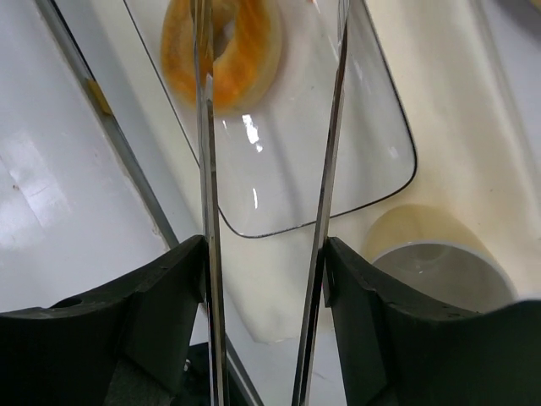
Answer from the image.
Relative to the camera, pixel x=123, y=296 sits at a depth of 8.0 centimeters.
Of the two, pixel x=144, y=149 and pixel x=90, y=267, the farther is pixel x=90, y=267.
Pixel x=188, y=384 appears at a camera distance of 36.8 centimeters.
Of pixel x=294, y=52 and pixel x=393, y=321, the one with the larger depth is pixel x=294, y=52.
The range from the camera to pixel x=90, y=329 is 6.0 centimeters.
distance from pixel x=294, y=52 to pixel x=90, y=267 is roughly 31.8 centimeters
